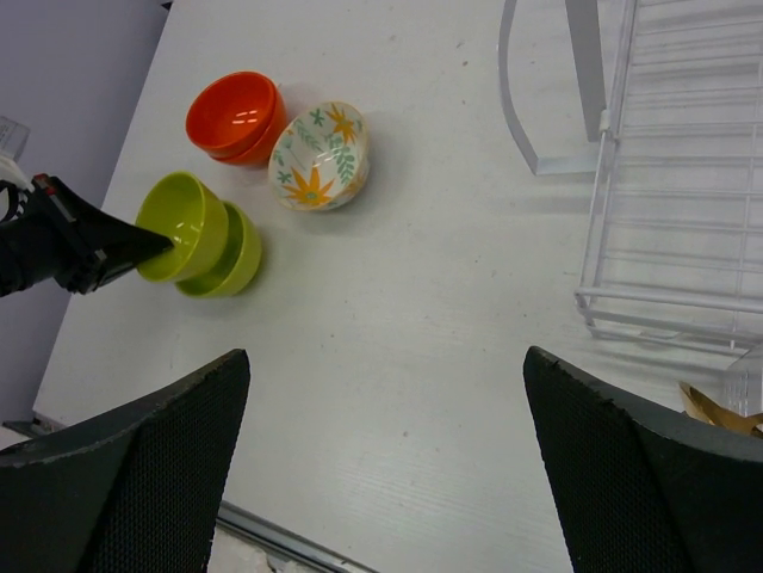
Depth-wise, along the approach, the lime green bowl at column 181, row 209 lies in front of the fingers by 12.2 inches.
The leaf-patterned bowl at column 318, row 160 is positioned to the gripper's left.
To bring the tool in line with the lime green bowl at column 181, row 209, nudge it left.
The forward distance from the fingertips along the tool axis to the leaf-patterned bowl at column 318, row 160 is 14.4 inches.
